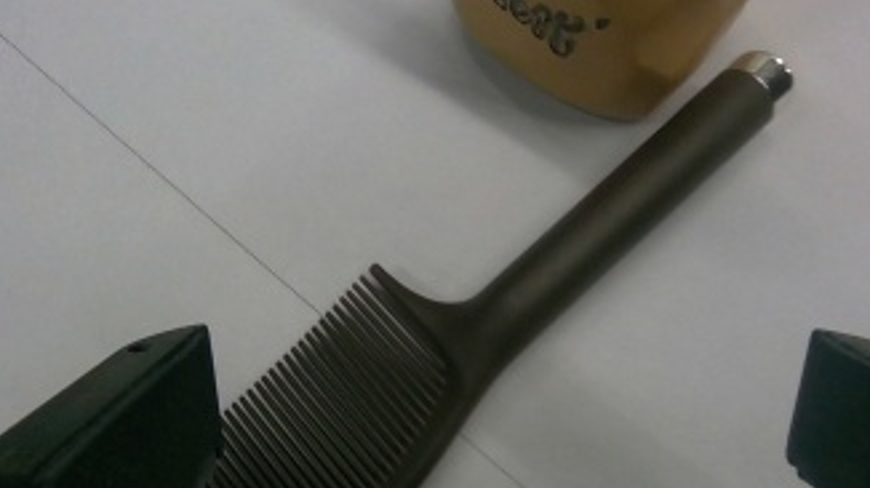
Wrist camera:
Question: Work out the camera-relative left/right, up/down and forward/back move that takes the cup at (607, 52) to the spot where the handle at (545, 281) is.
Answer: 14 millimetres left, 56 millimetres down, 4 millimetres forward

Question: Based on the image, is the handle less than 30 millimetres across? (yes/no)
Answer: yes

